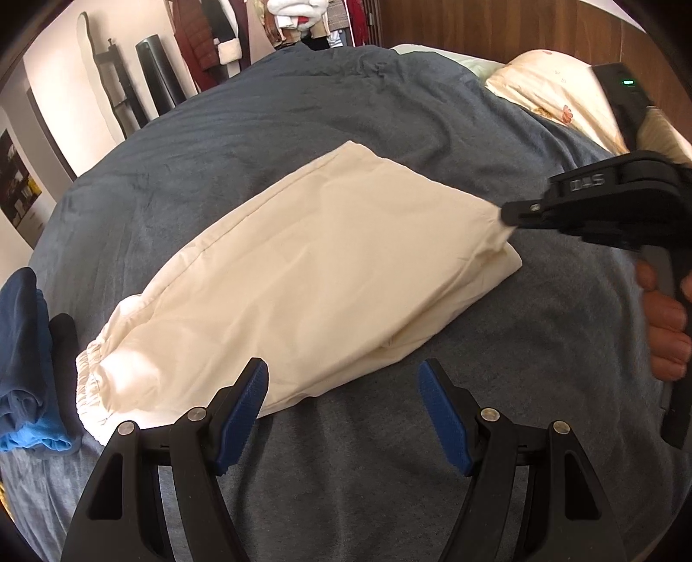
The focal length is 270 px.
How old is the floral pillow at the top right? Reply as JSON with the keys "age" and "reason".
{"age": null, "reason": "The photo does not show how old the pillow is."}
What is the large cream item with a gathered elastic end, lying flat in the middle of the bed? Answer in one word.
Pants
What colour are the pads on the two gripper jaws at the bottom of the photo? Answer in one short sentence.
The pads are blue.
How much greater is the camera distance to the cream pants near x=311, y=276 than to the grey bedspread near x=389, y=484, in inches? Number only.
2.7
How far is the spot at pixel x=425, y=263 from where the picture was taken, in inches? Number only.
7.0
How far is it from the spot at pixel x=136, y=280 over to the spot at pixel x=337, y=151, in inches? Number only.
11.2
